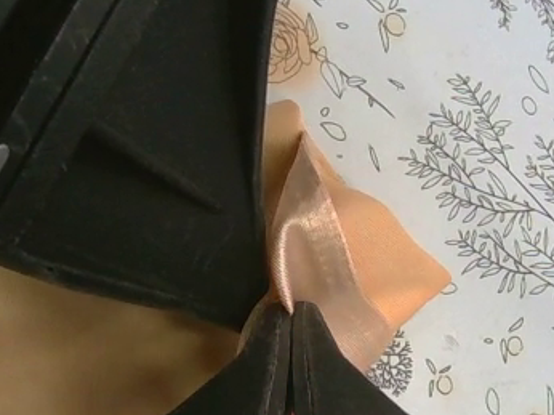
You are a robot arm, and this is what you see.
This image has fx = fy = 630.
Relative to the camera, the surface at (60,117) sits at a depth of 8.6 cm.
From the viewpoint of this photo, the surface at (100,132) is 9.8 cm away.
Looking through the camera, the surface at (277,52) is about 19.3 cm away.
The Euclidean distance from the surface at (277,52) to the surface at (12,362) measures 11.4 cm.
The depth of the surface at (181,180) is 11.8 cm.
The depth of the surface at (415,279) is 16.5 cm.
From where the picture was taken, the surface at (207,80) is about 11.6 cm away.
